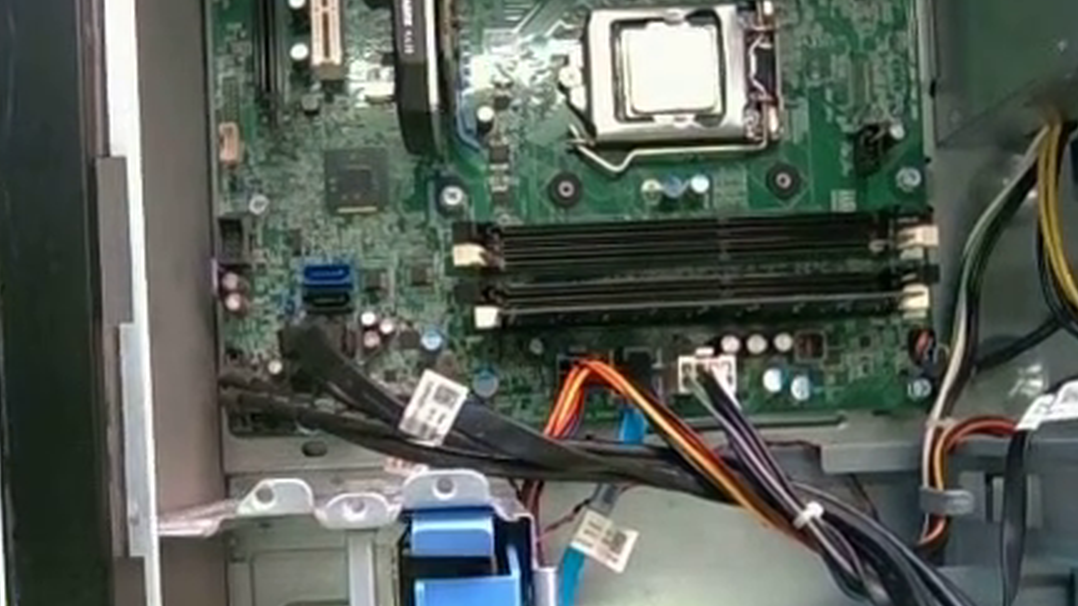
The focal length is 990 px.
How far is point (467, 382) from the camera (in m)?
0.34
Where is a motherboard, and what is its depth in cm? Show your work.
Location: (560, 98)
Endpoints: (215, 128), (922, 128)
Size in the image = 922 - 215 = 707 px
Actual size ≈ 24.3 cm
Depth = focal length * actual size / size in the image = 990 * 24.3 / 707 = 34.0 cm
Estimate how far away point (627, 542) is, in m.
0.29
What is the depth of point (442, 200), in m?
0.34
